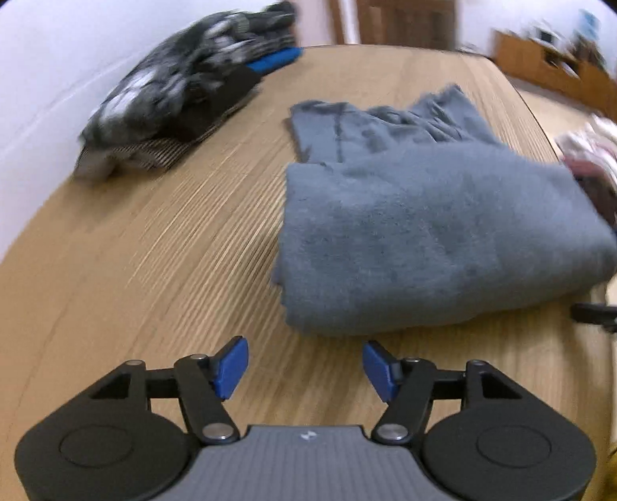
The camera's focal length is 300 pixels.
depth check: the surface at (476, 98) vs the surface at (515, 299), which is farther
the surface at (476, 98)

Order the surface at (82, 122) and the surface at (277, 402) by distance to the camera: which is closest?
the surface at (277, 402)

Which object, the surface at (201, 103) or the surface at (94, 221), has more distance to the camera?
the surface at (201, 103)

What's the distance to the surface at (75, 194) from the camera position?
approx. 0.312 m

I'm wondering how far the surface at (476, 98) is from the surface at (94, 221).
approx. 0.556 m

